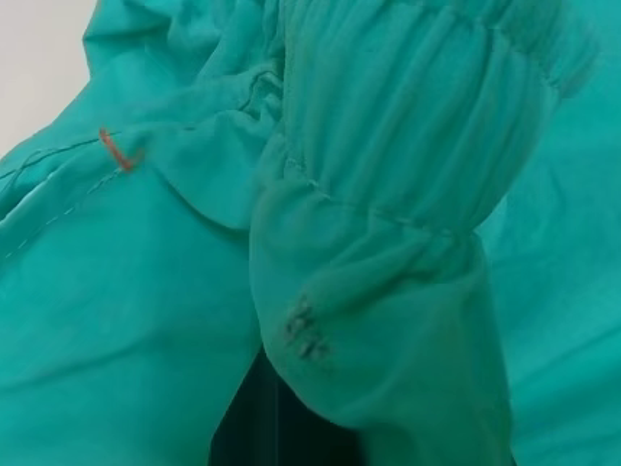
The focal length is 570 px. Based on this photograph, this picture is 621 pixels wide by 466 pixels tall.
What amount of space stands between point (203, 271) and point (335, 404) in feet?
0.13

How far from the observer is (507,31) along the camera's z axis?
0.204 feet

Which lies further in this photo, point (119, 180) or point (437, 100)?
point (119, 180)

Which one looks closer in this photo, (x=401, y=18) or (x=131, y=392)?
(x=401, y=18)

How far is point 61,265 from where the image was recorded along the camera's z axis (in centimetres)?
9.5

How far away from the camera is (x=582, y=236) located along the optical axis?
0.10m

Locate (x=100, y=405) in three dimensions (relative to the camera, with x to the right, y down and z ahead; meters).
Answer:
(-0.033, 0.027, 0.088)

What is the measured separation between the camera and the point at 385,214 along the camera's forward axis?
2.55 inches

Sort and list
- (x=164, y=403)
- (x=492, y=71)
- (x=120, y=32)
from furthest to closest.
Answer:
(x=120, y=32), (x=164, y=403), (x=492, y=71)

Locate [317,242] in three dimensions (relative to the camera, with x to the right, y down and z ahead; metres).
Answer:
(0.001, 0.001, 0.064)

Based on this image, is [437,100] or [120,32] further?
[120,32]

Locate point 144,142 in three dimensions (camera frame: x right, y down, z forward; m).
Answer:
(-0.030, -0.016, 0.104)

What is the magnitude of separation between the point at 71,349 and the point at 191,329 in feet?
0.07

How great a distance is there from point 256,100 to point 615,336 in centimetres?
7.5

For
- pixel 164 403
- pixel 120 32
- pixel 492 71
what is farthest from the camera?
pixel 120 32

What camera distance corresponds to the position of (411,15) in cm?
6.4

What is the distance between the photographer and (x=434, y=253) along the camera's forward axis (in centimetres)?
6.3

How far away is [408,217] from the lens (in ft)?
0.21

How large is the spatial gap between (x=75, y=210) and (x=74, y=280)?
0.52 inches

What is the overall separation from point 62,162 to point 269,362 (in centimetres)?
6.0

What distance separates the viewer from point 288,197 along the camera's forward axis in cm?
6.6

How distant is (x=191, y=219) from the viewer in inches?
3.85
